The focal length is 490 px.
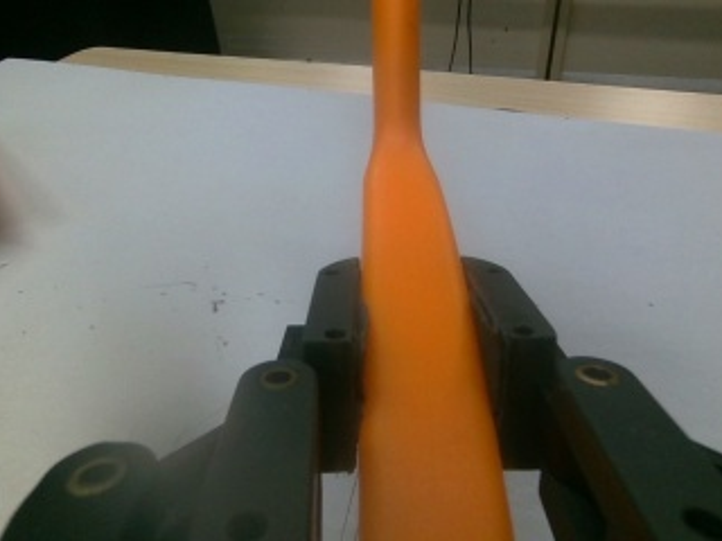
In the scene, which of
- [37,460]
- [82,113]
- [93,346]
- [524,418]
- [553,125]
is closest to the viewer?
[524,418]

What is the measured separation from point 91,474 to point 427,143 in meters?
0.294

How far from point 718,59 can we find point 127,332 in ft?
4.659

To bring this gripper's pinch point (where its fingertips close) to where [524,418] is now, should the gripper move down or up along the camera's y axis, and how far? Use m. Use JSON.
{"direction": "down", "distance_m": 0.018}

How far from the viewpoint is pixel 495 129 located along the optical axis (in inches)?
12.74

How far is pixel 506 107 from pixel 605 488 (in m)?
0.376

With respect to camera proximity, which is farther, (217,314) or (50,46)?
(50,46)

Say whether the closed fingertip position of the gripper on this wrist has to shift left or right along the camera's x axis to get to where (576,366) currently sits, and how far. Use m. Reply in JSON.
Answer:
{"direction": "right", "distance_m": 0.022}

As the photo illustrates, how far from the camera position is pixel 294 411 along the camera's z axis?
0.064 meters

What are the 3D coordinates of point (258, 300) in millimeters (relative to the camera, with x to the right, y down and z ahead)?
(-48, 14, 231)

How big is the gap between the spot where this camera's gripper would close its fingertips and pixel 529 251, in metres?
0.144

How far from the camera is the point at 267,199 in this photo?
29.2 cm

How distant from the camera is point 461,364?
0.085m

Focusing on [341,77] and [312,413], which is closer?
[312,413]

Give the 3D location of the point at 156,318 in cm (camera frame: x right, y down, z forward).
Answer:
(-9.5, 2.3, 22.9)

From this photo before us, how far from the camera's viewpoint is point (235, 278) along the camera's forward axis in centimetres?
24.4

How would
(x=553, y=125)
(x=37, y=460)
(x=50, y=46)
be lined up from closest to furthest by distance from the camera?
1. (x=37, y=460)
2. (x=553, y=125)
3. (x=50, y=46)

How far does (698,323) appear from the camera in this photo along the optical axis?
19.6 centimetres

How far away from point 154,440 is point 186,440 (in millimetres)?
12

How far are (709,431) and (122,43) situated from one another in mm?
1249

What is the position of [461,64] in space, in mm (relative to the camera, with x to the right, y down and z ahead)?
(282, -580, 1368)

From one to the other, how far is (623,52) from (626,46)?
17mm

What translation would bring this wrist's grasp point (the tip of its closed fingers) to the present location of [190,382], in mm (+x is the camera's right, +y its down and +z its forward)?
(-80, 39, 89)

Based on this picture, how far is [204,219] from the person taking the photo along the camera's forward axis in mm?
284

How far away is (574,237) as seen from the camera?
0.788 ft

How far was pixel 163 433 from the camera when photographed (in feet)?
0.606

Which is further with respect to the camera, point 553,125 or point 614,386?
point 553,125
